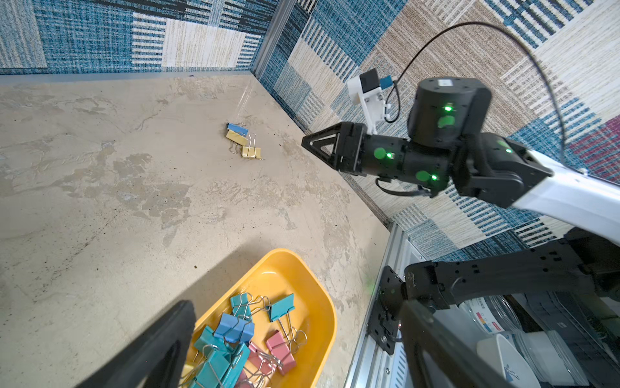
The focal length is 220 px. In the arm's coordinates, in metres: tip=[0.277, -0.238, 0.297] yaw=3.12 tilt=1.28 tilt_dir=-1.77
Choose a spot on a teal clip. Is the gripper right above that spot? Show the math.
Teal clip: at (283, 306)
Spot straight below the gripper: (183, 373)
Error right in the image ≈ 0.127 m
Error up in the image ≈ 0.089 m
Image right, in the arm's axes = (cos(yaw), sin(yaw)) = (cos(3.12), sin(3.12)) = (-1.000, 0.022)
Image up, in the arm's axes = (-sin(yaw), cos(yaw)) = (-0.022, -1.000)
Move = error right × image right + error up × image up = 0.127 × (-1.000, 0.022) + 0.089 × (-0.022, -1.000) = (-0.129, -0.086) m
Goal = tip + move = (0.277, -0.238) + (-0.129, -0.086) = (0.148, -0.324) m
Distance to move = √((-0.129)² + (-0.086)²) = 0.155 m
Lined up (within 0.02 m)? 0.155 ≥ 0.02, so no
